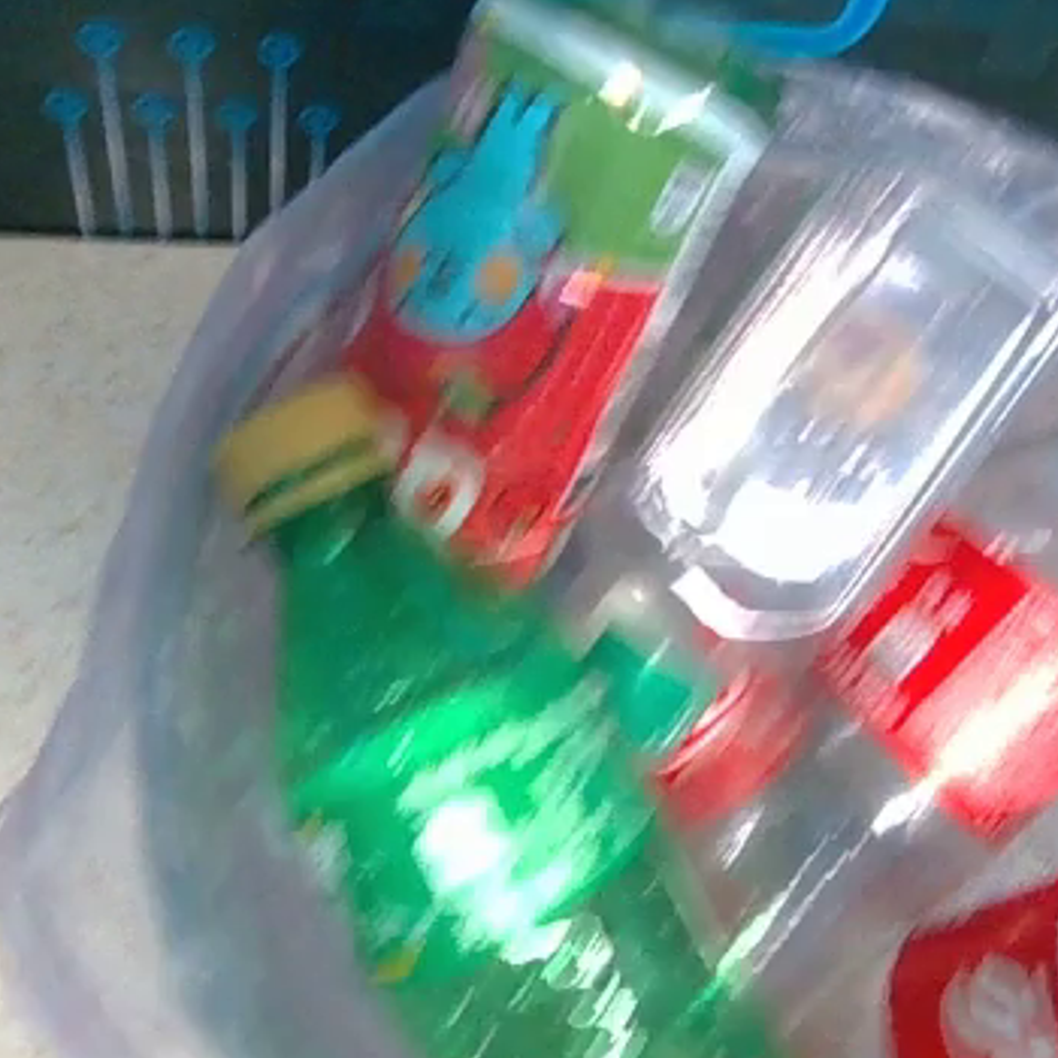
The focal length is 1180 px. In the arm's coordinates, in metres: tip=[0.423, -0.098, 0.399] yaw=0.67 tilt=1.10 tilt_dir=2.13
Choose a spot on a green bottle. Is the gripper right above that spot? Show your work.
Green bottle: at (494, 856)
Where the gripper would land: (387, 994)
Error right in the picture: about 0.014 m
Error up in the picture: about 0.017 m
Picture right, in the arm's axes = (cos(yaw), sin(yaw)) = (cos(0.67), sin(0.67)) = (0.784, 0.621)
Picture up, in the arm's axes = (-sin(yaw), cos(yaw)) = (-0.621, 0.784)
Move = error right * picture right + error up * picture up = 0.014 * (0.784, 0.621) + 0.017 * (-0.621, 0.784) = (0.000, 0.022) m
Goal = tip + move = (0.423, -0.098) + (0.000, 0.022) = (0.423, -0.076) m
Length of the move = sqrt(0.000^2 + 0.022^2) = 0.022 m
Lined up (within 0.02 m)? 0.022 >= 0.02, so no
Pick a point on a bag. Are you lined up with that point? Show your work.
Bag: at (131, 645)
Where the gripper would land: (387, 994)
Error right in the picture: about -0.049 m
Error up in the picture: about 0.052 m
Picture right, in the arm's axes = (cos(yaw), sin(yaw)) = (cos(0.67), sin(0.67)) = (0.784, 0.621)
Picture up, in the arm's axes = (-sin(yaw), cos(yaw)) = (-0.621, 0.784)
Move = error right * picture right + error up * picture up = -0.049 * (0.784, 0.621) + 0.052 * (-0.621, 0.784) = (-0.071, 0.010) m
Goal = tip + move = (0.423, -0.098) + (-0.071, 0.010) = (0.352, -0.088) m
Length of the move = sqrt((-0.071)^2 + 0.010^2) = 0.072 m
Lined up (within 0.02 m)? 0.072 >= 0.02, so no
